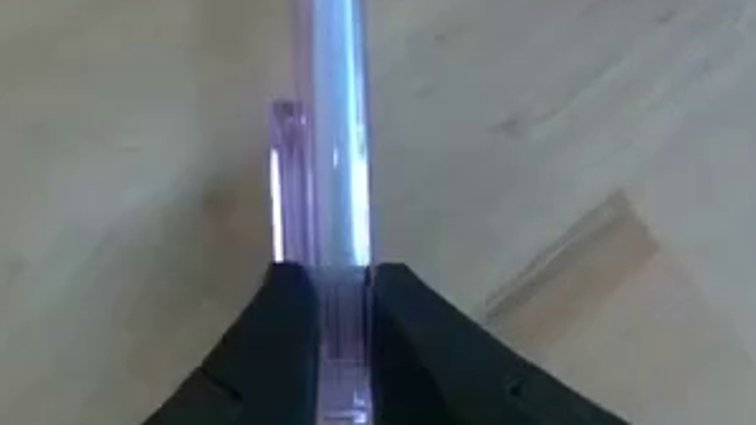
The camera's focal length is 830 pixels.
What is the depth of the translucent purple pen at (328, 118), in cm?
10.4
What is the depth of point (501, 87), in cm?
10.8
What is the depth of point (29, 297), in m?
0.10
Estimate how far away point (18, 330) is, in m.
0.10
